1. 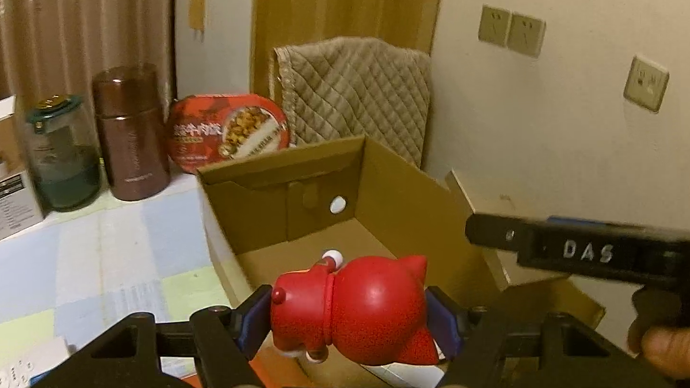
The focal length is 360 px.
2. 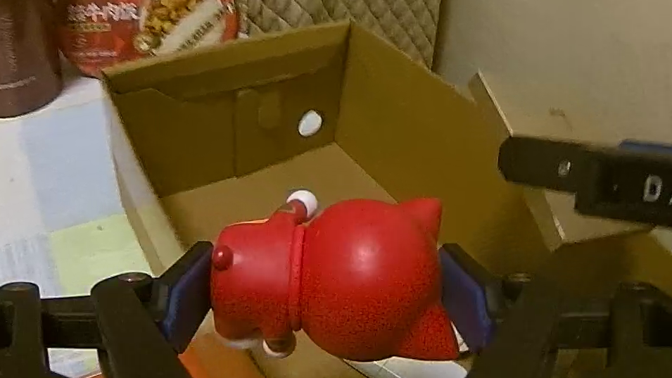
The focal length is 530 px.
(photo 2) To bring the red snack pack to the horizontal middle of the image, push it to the right.
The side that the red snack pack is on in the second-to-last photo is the left.
